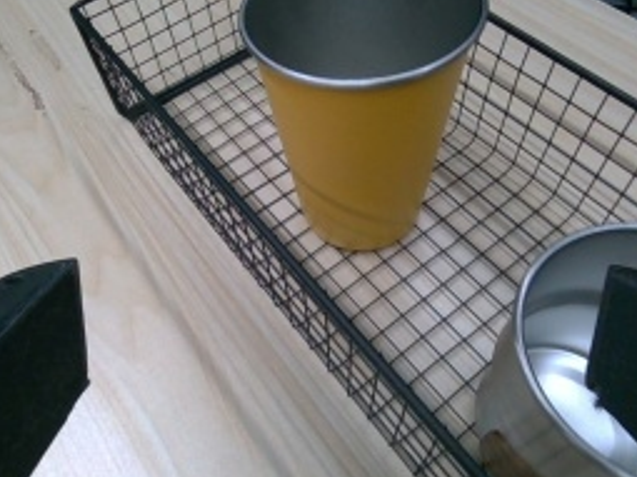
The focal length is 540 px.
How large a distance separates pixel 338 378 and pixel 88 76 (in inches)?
10.13

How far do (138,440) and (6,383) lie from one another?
0.174m

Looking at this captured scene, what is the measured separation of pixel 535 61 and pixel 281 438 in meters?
0.269

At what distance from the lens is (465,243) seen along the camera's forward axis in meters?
0.268

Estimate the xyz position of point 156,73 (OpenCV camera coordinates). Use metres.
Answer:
(-0.106, -0.107, 0.346)

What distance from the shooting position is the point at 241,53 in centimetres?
34.7

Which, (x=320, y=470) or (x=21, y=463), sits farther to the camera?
(x=320, y=470)

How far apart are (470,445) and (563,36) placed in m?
0.265

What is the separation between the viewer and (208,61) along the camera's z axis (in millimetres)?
350

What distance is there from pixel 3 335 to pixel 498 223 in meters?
0.246

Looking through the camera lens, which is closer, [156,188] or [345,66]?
[345,66]

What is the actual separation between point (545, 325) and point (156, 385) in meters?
0.164

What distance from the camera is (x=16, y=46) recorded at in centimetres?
36.7

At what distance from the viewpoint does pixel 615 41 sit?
0.347 metres

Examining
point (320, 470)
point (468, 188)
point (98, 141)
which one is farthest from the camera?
point (98, 141)

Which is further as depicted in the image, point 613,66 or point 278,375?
point 613,66

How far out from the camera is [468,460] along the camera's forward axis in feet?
0.461

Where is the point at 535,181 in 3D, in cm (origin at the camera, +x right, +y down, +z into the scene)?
(11.2, -3.0, 28.8)

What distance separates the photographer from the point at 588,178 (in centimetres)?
28.8

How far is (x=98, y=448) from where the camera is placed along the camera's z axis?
0.220m

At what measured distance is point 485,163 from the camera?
296 mm

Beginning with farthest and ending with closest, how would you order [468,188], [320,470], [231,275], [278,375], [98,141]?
[98,141] > [468,188] > [231,275] > [278,375] > [320,470]

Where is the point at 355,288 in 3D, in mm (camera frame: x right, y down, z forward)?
(17, 24, 258)
